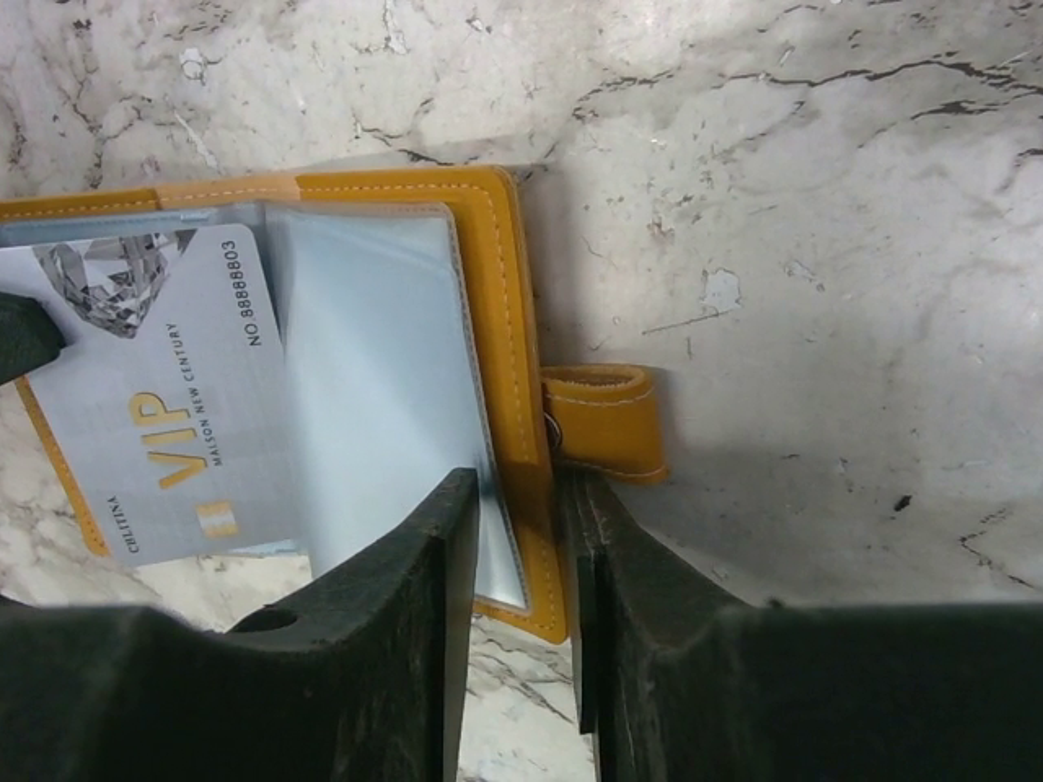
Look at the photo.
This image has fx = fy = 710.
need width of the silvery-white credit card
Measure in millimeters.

Around 53 millimeters across.

